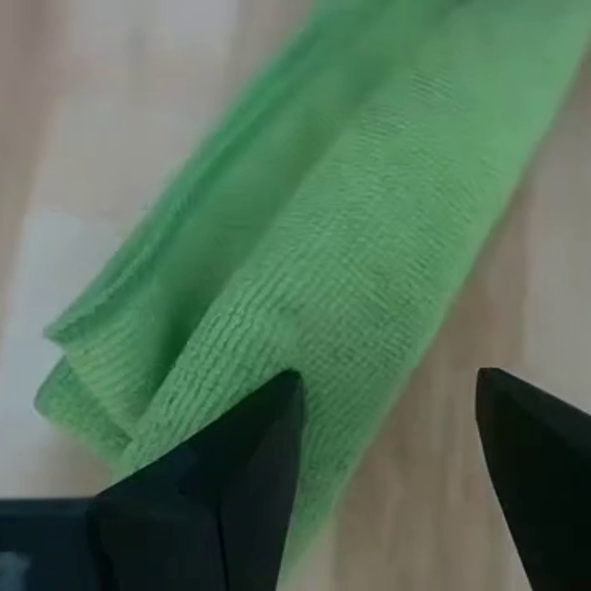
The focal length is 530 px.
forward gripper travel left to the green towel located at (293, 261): 1.5 centimetres
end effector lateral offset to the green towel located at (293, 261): 2.0 centimetres left
